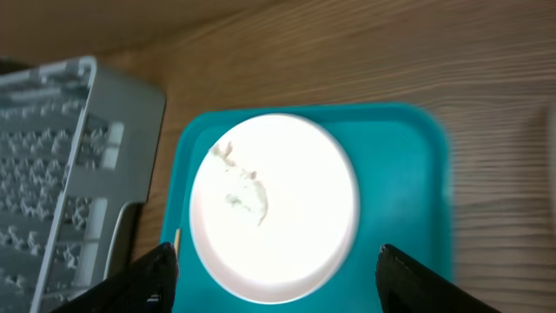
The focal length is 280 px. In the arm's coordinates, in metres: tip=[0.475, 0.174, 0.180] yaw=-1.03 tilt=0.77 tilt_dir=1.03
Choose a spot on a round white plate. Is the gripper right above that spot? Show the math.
Round white plate: at (271, 261)
Where the gripper would land: (359, 236)
Error right in the picture ≈ -0.088 m
Error up in the picture ≈ -0.026 m
Picture right, in the arm's axes = (cos(yaw), sin(yaw)) = (cos(-1.03), sin(-1.03)) = (0.515, -0.857)
Picture up, in the arm's axes = (-sin(yaw), cos(yaw)) = (0.857, 0.515)
Move = error right × picture right + error up × picture up = -0.088 × (0.515, -0.857) + (-0.026) × (0.857, 0.515) = (-0.068, 0.062) m
Goal = tip + move = (0.475, 0.174) + (-0.068, 0.062) = (0.407, 0.236) m
Distance to move = √((-0.068)² + 0.062²) = 0.092 m
Lined up (within 0.02 m)? 0.092 ≥ 0.02, so no
